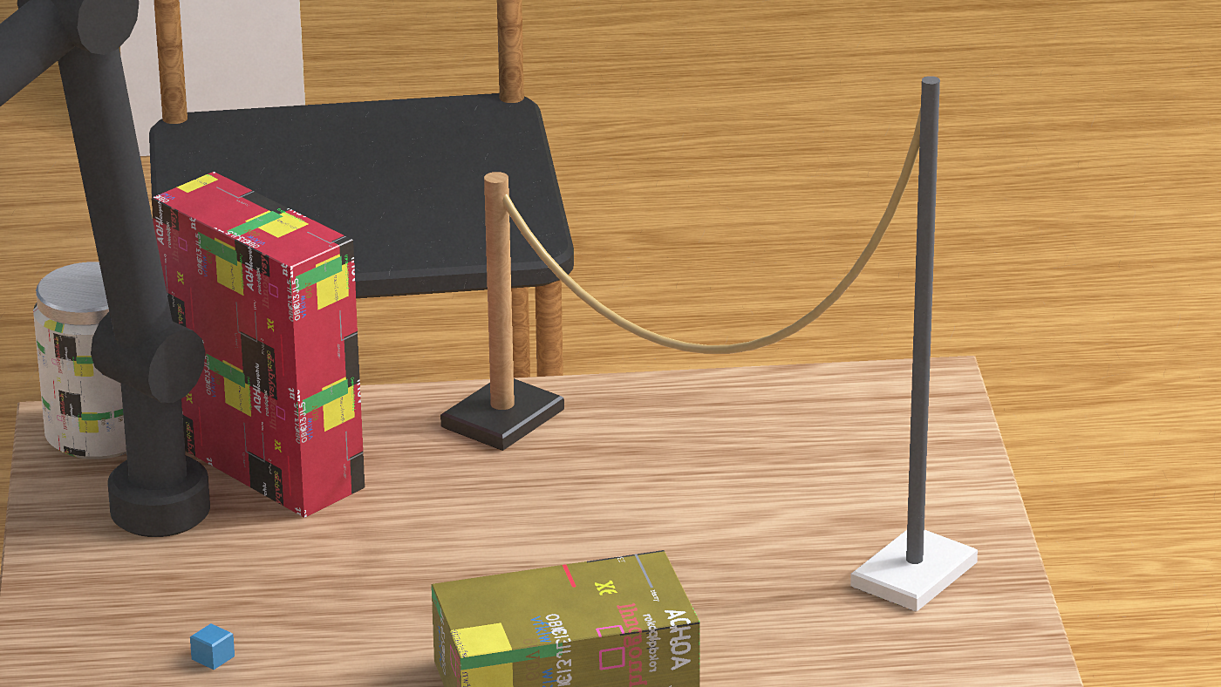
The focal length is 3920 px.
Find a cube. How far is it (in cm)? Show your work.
Pixel: (212, 646)
Opposite edges: (190, 636), (233, 656)
Span in the image = √((233 − 190)² + (656 − 636)²) = 47 px
Real span ≈ 3.5 cm
Depth = focal length × real span ÷ span in the image = 3920 × 3.5 ÷ 47 = 291.9 cm
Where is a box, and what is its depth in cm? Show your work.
Pixel: (266, 341)
Opposite edges: (247, 188), (292, 510)
Span in the image = √((292 − 247)² + (510 − 188)²) = 325 px
Real span ≈ 25.1 cm
Depth = focal length × real span ÷ span in the image = 3920 × 25.1 ÷ 325 = 302.7 cm
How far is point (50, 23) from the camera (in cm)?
275.5
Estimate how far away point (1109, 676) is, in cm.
423.1
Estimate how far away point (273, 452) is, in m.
3.02
